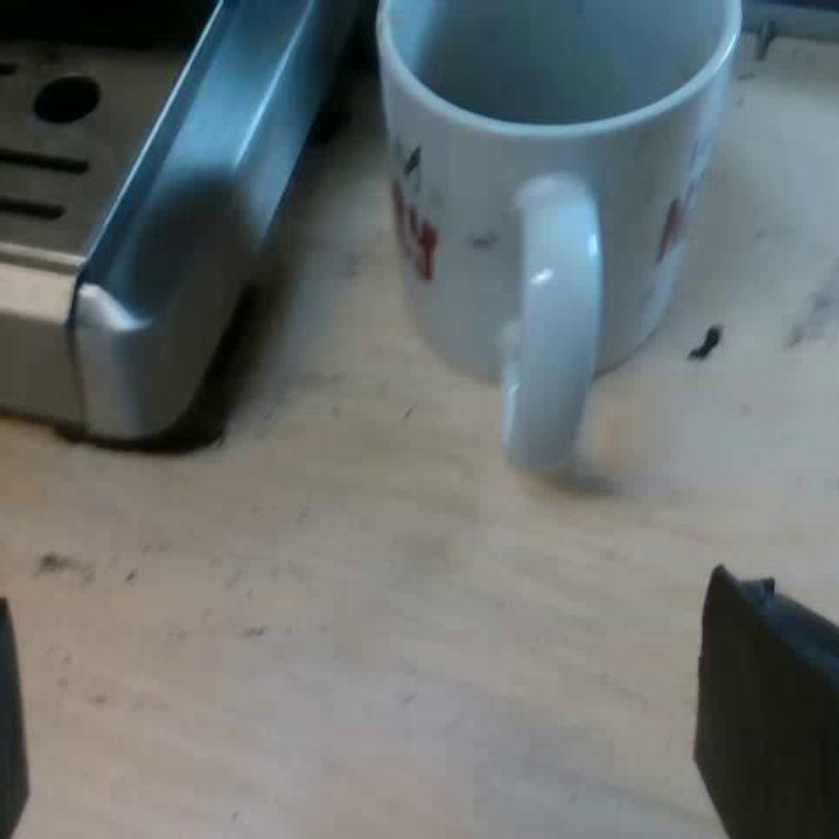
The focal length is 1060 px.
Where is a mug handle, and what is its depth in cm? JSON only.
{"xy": [549, 348], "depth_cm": 22.9}
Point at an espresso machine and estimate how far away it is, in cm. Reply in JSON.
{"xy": [28, 196], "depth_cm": 28.7}
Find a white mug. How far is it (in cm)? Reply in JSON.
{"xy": [553, 175], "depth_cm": 23.3}
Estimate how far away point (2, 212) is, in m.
0.285
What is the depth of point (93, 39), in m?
0.319
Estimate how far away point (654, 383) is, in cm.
30.9
